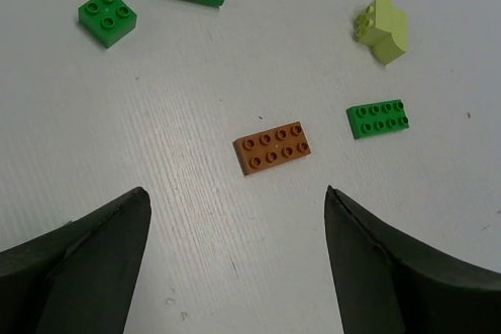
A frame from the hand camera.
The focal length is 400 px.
Question: To spot the small green brick seen at column 377, row 118 near the end of an edge-to-edge sweep of the photo, should the sweep begin at the left or right edge?
Answer: left

Question: Seen by the camera, which item is not farther right, the orange lego seen at column 263, row 150 or the small green brick seen at column 377, row 118?
Answer: the orange lego

Question: If this photo were rotated a quarter turn clockwise, would the lime brick seen at column 381, row 24 end up above or below the orange lego seen at column 263, row 150?
Answer: below

